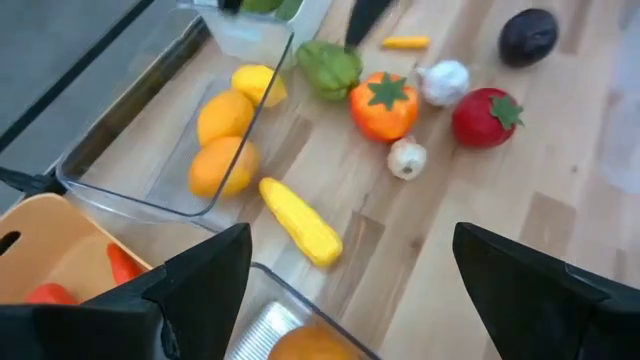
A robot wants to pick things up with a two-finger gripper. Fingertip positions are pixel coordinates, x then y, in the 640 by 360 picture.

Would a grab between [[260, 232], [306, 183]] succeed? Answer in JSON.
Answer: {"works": true}

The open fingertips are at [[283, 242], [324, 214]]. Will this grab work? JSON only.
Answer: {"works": true}

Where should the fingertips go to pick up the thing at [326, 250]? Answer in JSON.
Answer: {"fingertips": [[277, 237], [319, 205]]}

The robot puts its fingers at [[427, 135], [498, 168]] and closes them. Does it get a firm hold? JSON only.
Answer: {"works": false, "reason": "misses"}

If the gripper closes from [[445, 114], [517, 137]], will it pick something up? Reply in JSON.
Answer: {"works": true}

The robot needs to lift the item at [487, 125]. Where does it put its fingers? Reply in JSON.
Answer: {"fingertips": [[447, 103], [518, 142]]}

